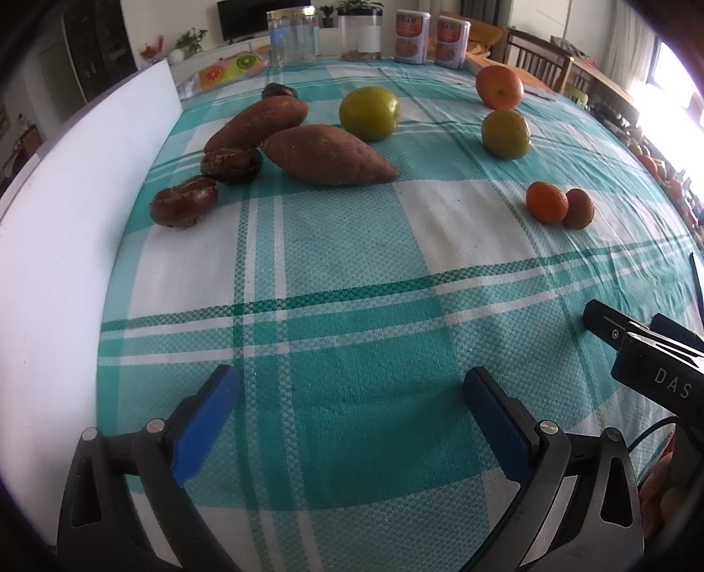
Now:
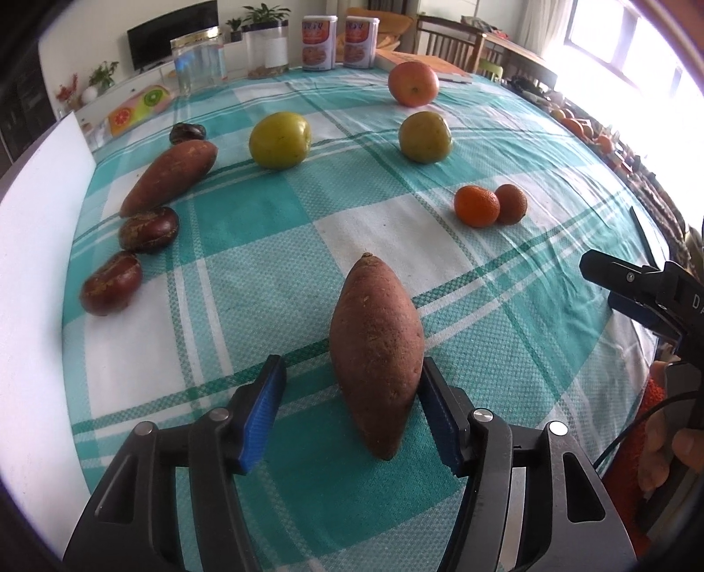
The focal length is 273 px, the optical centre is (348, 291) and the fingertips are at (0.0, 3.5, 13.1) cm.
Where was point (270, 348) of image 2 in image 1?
[329, 281]
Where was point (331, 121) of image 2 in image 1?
[418, 106]
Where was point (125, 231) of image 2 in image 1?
[208, 158]
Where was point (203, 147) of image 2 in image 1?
[296, 103]
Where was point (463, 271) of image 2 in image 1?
[526, 256]
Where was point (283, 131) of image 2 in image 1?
[373, 103]
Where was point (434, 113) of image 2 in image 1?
[516, 114]
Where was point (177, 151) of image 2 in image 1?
[270, 102]
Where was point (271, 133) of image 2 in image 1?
[362, 104]
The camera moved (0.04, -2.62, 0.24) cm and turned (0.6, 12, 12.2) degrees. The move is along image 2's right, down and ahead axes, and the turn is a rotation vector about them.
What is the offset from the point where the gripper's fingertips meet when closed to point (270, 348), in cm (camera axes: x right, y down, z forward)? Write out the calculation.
Match in image 1: (329, 281)
Lens distortion: small
Corrected for the turn = (329, 281) rotated by (-0.6, -12, -12.2) degrees = (269, 294)
Disparity in y = 294 − 348 = -54 px
Pixels from centre = 294 − 291 = 3 px
Depth = (focal length × move down − pixels from centre × move ahead) / disparity = (273 × (-2.62) − 3 × 0.24) / (-54) = (-715.26 − 0.72) / (-54) = -715.98 / (-54) = 13.3 cm
Right of the camera ≈ -4.0 cm
Down from the camera ≈ 2.9 cm
Offset = (right, down, depth) − fingertips = (-4.0, 2.9, 13.3) − (0.0, 3.5, 13.1) = (-4.0, -0.6, 0.2) cm
Between the fingers? maybe
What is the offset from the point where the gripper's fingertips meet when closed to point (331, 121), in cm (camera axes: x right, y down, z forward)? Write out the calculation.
Match in image 1: (418, 106)
Lens distortion: too large to triangulate
Estimated depth ≈ 25.0 cm
Right of the camera ≈ -1.9 cm
Down from the camera ≈ -18.2 cm
Offset = (right, down, depth) − fingertips = (-1.9, -18.2, 25.0) − (0.0, 3.5, 13.1) = (-1.9, -21.7, 11.9) cm
Between the fingers? no
